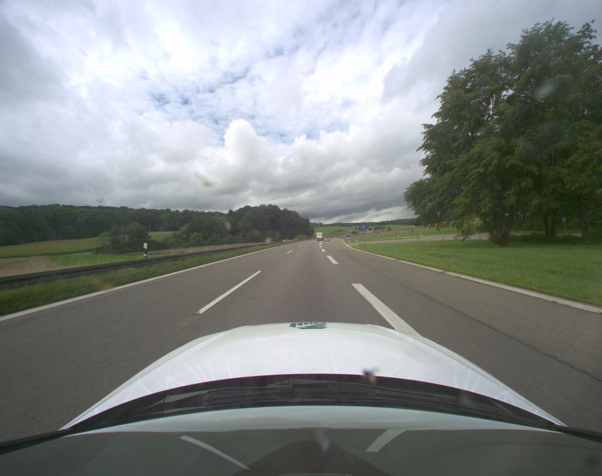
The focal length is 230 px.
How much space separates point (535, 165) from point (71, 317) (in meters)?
24.7

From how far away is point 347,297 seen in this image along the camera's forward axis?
5663 mm

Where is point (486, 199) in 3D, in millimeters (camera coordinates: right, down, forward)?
(13523, -2736, 16760)

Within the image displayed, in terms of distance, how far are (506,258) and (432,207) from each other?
41.2ft

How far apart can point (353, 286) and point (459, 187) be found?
60.7 feet

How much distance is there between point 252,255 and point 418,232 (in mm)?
74408

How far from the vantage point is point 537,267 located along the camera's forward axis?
7.89 m

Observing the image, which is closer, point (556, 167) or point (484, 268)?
point (484, 268)

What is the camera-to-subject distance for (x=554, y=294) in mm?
5400

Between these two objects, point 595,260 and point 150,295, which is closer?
point 150,295

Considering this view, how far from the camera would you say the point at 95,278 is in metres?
7.08

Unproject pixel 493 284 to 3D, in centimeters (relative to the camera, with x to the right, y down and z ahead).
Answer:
(555, 140, 664)

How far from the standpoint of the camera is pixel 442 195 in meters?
20.6

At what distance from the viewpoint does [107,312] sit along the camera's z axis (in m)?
4.62

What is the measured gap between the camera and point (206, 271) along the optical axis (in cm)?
1048

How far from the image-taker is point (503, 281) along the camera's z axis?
689cm

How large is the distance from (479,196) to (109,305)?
72.5 feet

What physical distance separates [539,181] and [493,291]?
781 inches

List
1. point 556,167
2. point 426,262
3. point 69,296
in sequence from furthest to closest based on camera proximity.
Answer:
point 556,167
point 426,262
point 69,296

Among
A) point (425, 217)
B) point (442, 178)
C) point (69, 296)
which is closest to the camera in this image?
point (69, 296)

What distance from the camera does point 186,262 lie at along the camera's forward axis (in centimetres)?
1200

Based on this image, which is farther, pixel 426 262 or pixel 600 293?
pixel 426 262

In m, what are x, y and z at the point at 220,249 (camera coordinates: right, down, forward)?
(-6.74, 1.05, 17.93)
